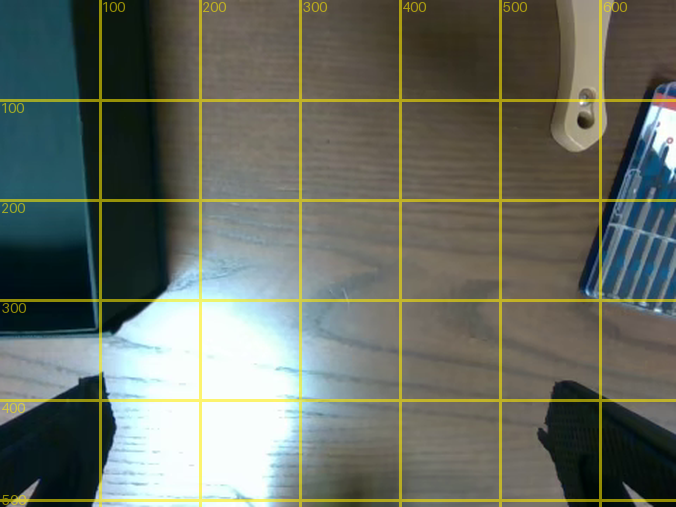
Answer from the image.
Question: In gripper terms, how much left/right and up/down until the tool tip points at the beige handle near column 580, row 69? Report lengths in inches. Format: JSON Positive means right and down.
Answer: {"right_in": 5.5, "down_in": -2.3}

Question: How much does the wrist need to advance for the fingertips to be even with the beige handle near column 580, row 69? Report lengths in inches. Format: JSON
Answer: {"answer_in": 7.8}

